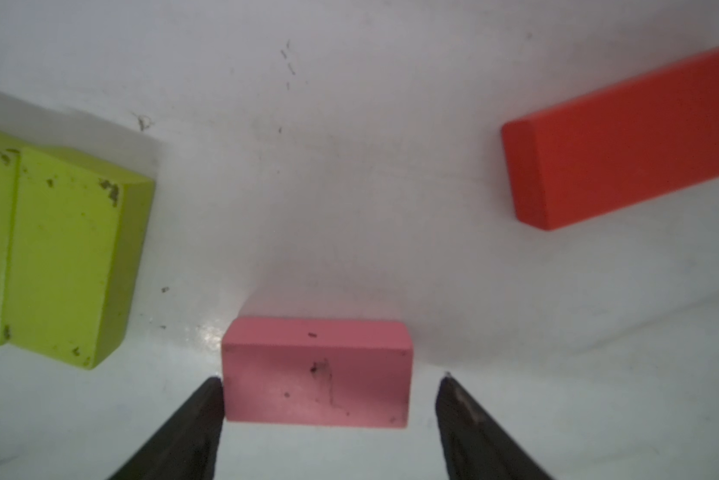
> fingertips—the red block located at [633, 139] distance?
(1) 0.692 m (2) 0.109 m (3) 0.374 m (4) 0.202 m
2
> What move in the plane at right angles to the fingers makes the tool tip face the pink block located at [316, 372] head-on?
left 0.003 m, up 0.011 m
